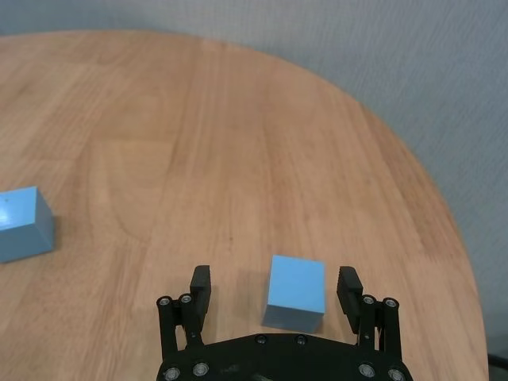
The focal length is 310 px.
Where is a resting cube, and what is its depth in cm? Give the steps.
Position in the image: (295, 305)
Opposite edges: (268, 290), (324, 298)
Size in the image = √((324 − 268)² + (298 − 290)²) = 57 px
True size ≈ 2.9 cm
Distance from the camera = focal length × true size ÷ size in the image = 310 × 2.9 ÷ 57 = 15.8 cm
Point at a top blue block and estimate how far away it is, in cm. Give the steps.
Position in the image: (297, 278)
Opposite edges: (270, 280), (323, 287)
Size in the image = √((323 − 270)² + (287 − 280)²) = 53 px
True size ≈ 2.9 cm
Distance from the camera = focal length × true size ÷ size in the image = 310 × 2.9 ÷ 53 = 17.0 cm
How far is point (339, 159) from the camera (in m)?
0.29
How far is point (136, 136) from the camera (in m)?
0.28
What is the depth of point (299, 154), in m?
0.29
